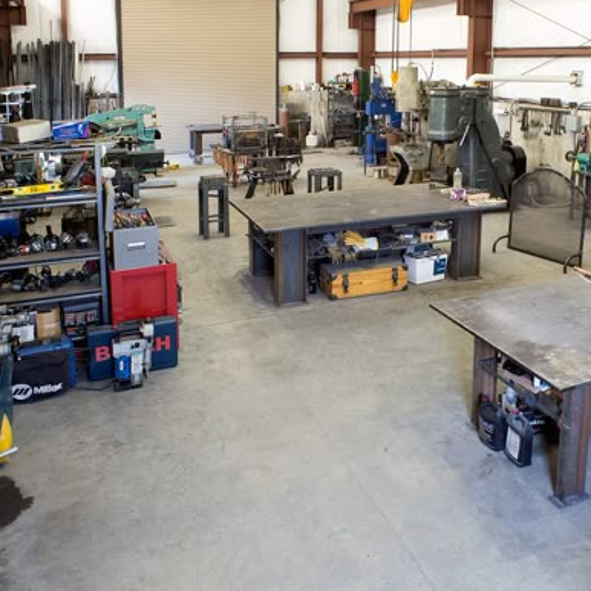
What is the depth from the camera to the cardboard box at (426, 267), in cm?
650.4
